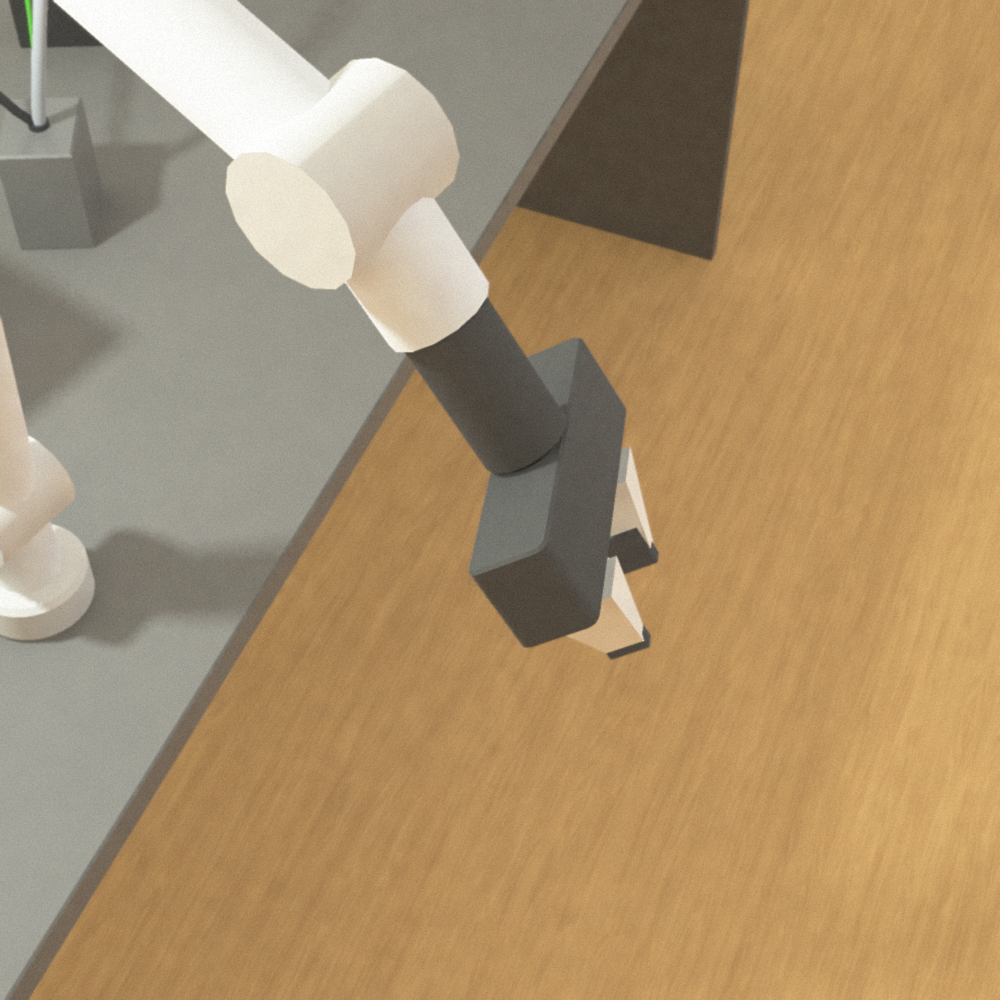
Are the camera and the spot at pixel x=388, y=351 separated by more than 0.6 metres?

yes

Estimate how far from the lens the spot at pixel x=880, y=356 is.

about 2.4 metres

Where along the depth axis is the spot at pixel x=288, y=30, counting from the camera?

about 1.6 metres

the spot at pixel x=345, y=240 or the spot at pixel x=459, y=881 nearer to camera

the spot at pixel x=345, y=240

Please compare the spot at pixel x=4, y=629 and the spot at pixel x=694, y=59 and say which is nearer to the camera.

the spot at pixel x=4, y=629

